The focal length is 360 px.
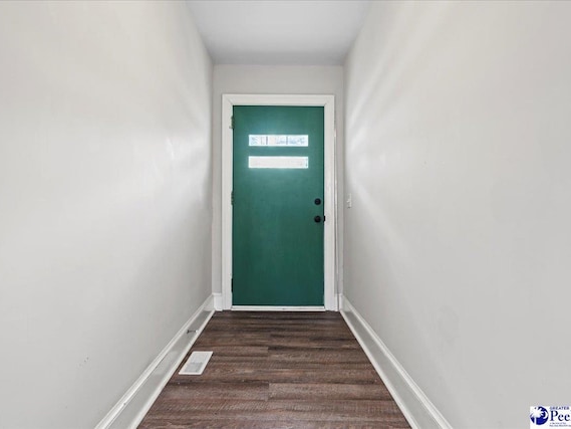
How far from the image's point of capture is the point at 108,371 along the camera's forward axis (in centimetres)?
142

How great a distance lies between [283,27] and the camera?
298cm

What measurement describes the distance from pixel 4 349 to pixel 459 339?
4.61 feet

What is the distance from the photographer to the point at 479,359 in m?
1.20

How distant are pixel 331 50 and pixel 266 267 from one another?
7.16 feet

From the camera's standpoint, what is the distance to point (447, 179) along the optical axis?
4.71ft

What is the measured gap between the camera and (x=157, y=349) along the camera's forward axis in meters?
2.02

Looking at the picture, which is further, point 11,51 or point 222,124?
point 222,124

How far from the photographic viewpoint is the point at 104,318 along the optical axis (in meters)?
1.39

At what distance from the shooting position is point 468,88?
1280 mm

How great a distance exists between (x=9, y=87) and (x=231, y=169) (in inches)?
110

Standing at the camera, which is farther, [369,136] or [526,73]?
[369,136]

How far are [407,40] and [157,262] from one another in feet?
5.80

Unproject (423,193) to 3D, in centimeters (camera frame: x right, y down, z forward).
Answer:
(62, -10, 166)

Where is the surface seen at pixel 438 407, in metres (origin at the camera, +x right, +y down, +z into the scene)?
(0.61, 0.78, 1.48)

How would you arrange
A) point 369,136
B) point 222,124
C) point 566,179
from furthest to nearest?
point 222,124 → point 369,136 → point 566,179

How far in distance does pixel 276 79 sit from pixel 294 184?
108 centimetres

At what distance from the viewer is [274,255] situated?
12.1 ft

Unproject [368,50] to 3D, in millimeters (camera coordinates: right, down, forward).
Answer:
(613, -1207, 2695)

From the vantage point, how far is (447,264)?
1.42 m

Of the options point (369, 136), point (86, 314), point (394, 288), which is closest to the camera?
point (86, 314)

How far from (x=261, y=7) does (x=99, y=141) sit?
1912 mm
